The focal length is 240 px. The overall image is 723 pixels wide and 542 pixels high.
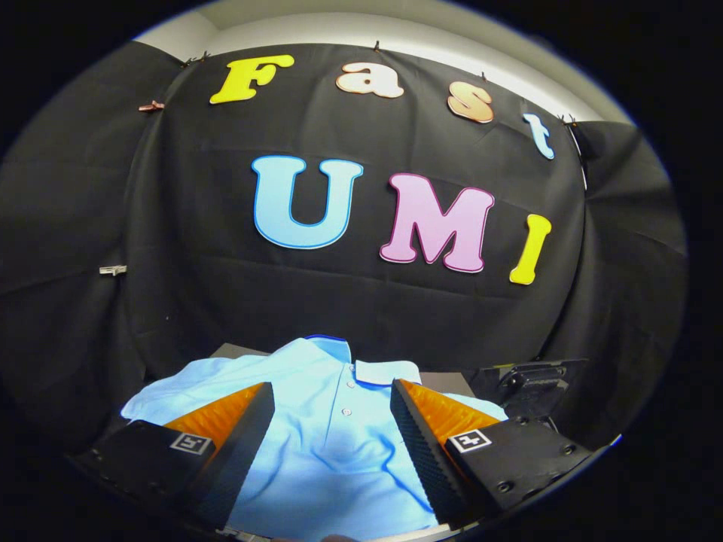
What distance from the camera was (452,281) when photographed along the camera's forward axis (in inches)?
30.84

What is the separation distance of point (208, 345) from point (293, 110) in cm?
102.4

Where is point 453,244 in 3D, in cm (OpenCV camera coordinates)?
(30.9, -10.2, 76.4)

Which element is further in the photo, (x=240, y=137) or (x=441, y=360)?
(x=441, y=360)

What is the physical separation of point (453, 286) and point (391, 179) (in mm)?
450

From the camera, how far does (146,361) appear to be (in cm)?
62.3

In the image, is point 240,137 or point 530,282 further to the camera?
point 530,282

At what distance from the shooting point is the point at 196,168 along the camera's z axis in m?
0.61

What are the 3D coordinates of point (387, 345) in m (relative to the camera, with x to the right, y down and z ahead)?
(0.094, 0.291, 0.797)

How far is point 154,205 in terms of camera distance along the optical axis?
0.61 meters

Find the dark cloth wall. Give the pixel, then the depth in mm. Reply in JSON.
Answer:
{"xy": [329, 300], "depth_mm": 747}

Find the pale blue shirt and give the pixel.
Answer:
(329, 443)

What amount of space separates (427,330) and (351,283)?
1.085 feet

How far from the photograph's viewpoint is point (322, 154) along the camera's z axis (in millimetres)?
665

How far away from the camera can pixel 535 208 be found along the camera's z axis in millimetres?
783

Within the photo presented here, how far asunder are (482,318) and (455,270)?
25.8 centimetres

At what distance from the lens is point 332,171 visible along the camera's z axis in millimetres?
677

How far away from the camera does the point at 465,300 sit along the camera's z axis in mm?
803
